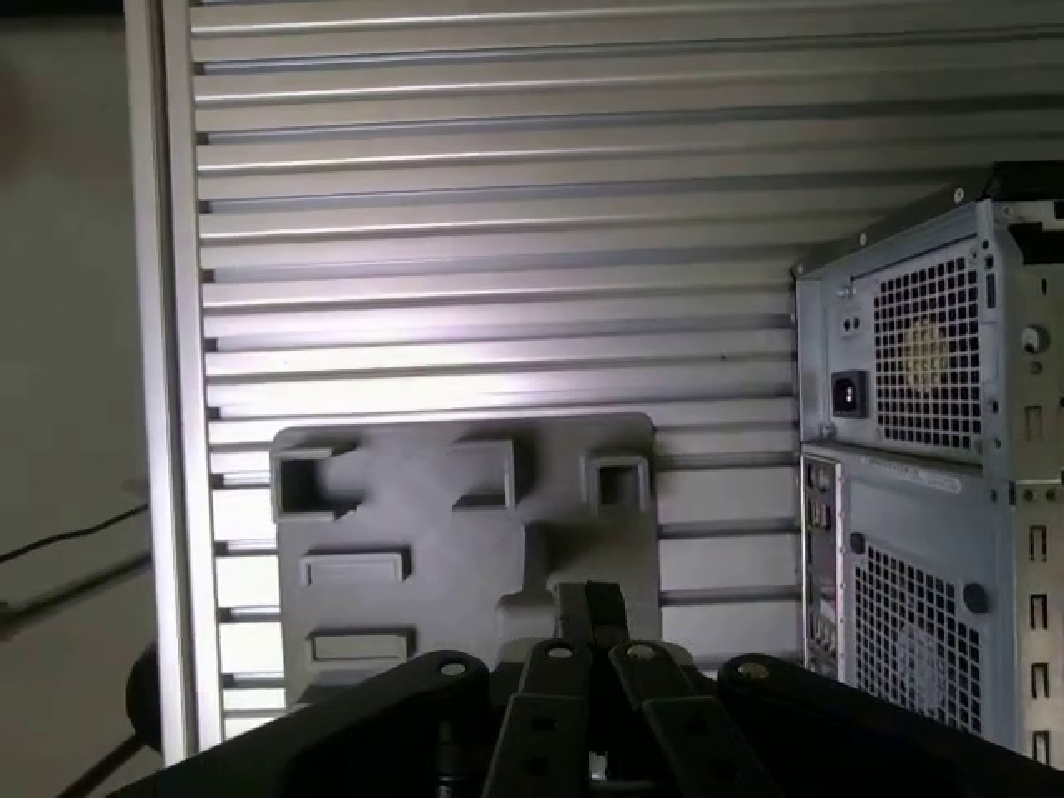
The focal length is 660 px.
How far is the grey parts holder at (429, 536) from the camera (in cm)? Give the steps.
Actual span: about 21.6 cm
Opposite edges: (280, 568), (657, 544)
Span in the image = sqrt((657 - 280)^2 + (568 - 544)^2) = 378 px
Distance = focal length * actual span / span in the image = 660 * 21.6 / 378 = 37.7 cm
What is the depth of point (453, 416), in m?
0.379
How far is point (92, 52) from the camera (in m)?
1.155
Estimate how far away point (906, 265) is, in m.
0.280
